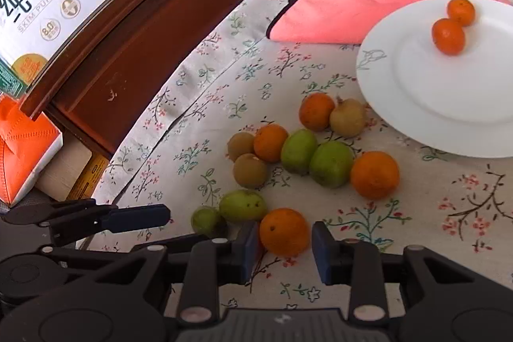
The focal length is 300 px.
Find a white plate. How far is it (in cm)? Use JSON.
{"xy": [500, 99], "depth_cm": 17.8}
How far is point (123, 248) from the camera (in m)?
0.28
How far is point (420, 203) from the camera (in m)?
0.17
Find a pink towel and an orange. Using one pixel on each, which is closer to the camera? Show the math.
Pink towel: pixel (339, 13), depth: about 30.3 cm
Orange: pixel (284, 232), depth: about 18.1 cm
Comparison: 18.1 < 30.3
Closer: orange
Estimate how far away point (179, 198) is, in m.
0.28
